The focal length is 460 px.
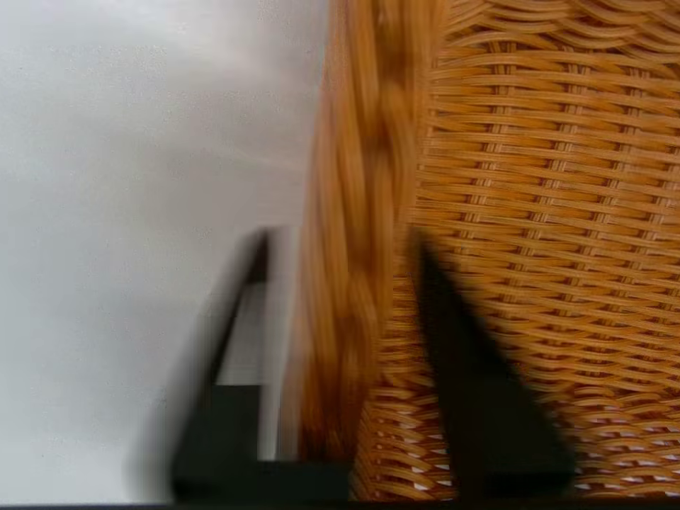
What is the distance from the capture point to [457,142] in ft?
0.47

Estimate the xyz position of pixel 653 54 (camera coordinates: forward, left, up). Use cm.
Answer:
(16.1, -10.5, 6.7)

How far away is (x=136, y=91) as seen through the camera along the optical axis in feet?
0.44

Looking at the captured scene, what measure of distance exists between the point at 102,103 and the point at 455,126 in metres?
0.11

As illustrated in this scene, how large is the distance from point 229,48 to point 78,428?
5.64 inches

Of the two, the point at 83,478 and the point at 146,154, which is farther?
the point at 83,478

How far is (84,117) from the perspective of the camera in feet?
0.44

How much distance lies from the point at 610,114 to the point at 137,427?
19.9cm

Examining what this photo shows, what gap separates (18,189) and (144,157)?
1.55 inches

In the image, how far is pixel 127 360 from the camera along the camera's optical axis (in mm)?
157

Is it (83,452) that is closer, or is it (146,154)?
(146,154)

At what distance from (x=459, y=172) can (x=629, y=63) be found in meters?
0.07

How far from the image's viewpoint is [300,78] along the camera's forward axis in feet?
0.48

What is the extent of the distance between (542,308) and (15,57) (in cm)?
18.3

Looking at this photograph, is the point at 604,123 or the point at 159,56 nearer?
the point at 159,56

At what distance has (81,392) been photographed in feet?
0.51

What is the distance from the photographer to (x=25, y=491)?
0.16 meters

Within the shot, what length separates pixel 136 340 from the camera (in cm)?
15.6

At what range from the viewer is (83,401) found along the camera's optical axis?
0.517 feet

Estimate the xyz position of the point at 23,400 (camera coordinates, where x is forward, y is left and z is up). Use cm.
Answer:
(15.2, 11.2, -5.1)

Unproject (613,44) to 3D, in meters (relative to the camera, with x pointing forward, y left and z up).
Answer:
(0.157, -0.090, 0.070)
